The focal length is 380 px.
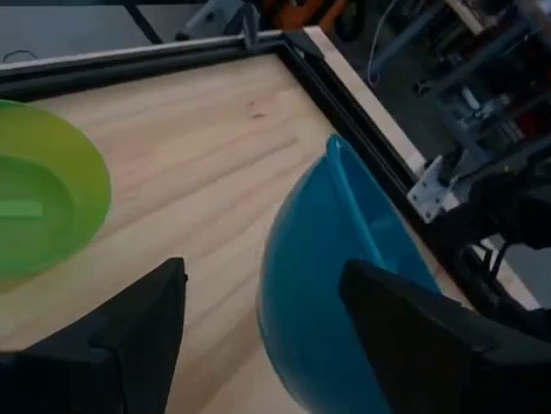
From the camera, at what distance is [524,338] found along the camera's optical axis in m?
0.068

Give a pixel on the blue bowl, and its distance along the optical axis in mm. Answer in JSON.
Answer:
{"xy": [324, 292], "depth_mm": 126}

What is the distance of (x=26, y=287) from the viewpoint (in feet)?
0.734

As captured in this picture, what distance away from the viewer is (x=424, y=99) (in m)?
2.976

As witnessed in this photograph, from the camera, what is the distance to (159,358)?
0.077m

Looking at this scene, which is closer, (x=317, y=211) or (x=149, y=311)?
(x=149, y=311)

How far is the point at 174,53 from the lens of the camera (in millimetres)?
412

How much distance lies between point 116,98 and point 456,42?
10.264 feet

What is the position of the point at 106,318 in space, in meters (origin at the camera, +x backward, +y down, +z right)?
(-0.066, 0.020, -0.031)

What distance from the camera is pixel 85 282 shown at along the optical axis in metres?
0.247

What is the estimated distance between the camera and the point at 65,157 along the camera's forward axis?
0.264 m

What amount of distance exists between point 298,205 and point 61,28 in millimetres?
1677

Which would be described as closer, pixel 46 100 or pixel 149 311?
pixel 149 311

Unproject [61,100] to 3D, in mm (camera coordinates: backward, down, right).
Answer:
(-304, -90, -180)

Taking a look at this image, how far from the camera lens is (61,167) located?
267 mm

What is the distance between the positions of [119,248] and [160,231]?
39mm

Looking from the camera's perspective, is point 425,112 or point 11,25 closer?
point 11,25

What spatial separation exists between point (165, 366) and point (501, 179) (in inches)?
19.03
